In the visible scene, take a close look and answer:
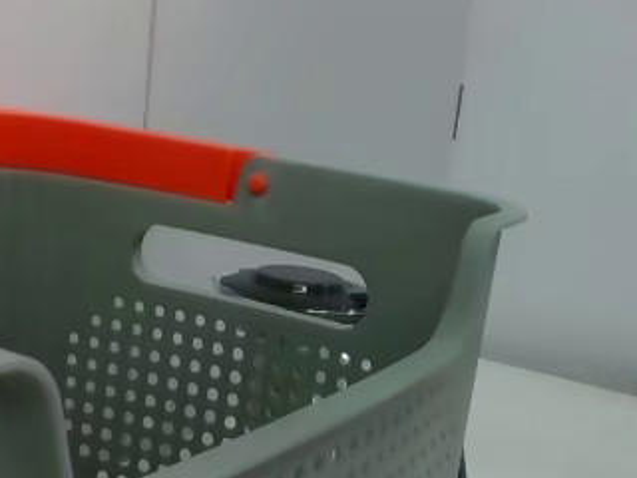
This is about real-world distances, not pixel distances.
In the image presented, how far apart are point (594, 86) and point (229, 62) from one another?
1.170 feet

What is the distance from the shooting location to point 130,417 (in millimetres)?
534

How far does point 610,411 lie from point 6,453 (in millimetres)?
713

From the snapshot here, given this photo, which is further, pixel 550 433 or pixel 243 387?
pixel 550 433

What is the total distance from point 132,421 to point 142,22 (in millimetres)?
213

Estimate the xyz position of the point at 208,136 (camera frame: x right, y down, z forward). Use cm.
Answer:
(-6.3, -5.8, 69.6)

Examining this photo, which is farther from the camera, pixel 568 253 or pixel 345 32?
pixel 568 253

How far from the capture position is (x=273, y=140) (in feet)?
2.50

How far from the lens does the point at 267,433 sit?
273 millimetres

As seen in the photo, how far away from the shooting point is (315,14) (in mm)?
777

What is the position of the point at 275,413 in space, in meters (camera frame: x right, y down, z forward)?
(-0.018, 0.073, 0.504)

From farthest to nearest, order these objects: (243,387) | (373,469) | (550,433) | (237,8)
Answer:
1. (550,433)
2. (237,8)
3. (243,387)
4. (373,469)

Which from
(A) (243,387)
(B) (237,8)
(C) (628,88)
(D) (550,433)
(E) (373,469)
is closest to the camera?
(E) (373,469)

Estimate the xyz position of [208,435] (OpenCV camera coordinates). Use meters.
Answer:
(-0.048, 0.085, 0.520)

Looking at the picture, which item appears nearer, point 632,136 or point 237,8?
point 237,8

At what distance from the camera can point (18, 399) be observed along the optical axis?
0.19 meters

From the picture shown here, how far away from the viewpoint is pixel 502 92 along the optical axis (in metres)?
0.98

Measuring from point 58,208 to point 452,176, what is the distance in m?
0.52

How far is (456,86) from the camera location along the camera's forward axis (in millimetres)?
986

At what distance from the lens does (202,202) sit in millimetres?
512

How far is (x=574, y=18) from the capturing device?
947 mm

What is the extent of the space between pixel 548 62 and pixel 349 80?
0.672 feet

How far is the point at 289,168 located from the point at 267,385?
0.09 meters
